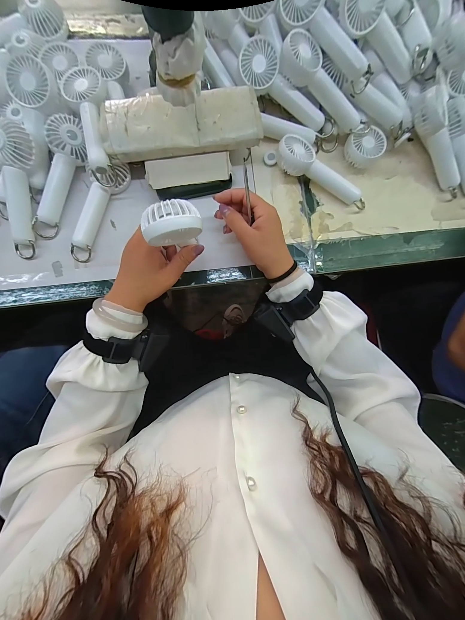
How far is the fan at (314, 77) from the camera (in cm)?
33.0
